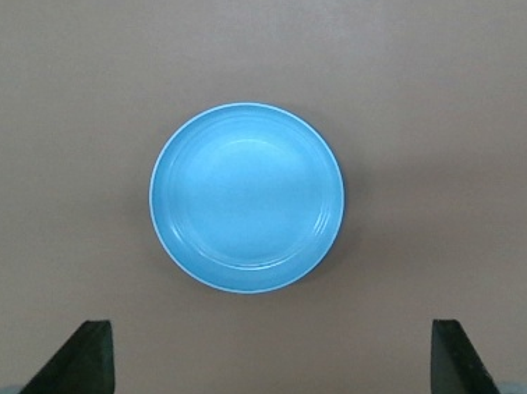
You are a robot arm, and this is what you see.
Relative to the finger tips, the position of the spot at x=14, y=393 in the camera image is lower.
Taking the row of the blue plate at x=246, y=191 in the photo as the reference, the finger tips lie below it.
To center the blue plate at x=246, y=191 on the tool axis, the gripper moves 5.6 centimetres to the left and 4.1 centimetres down.
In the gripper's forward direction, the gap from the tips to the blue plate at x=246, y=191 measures 40.4 centimetres.
